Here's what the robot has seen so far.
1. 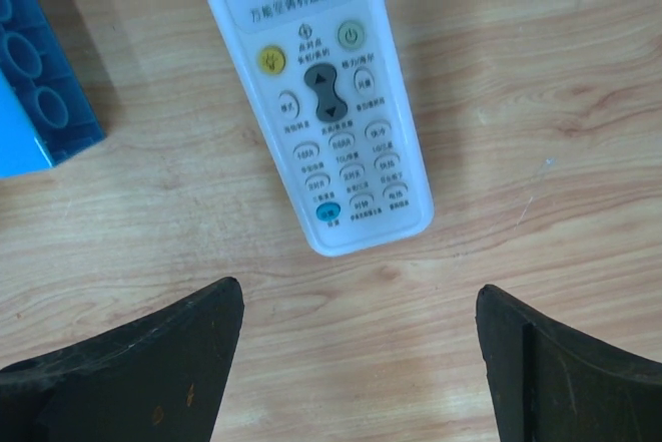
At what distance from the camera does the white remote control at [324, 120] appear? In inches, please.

Somewhere near 5.4 inches.

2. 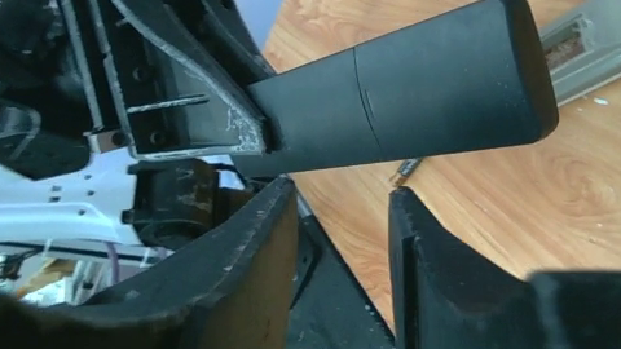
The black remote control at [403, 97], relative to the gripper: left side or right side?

Right, no doubt.

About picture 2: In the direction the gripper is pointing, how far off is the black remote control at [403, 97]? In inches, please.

Approx. 1.1 inches.

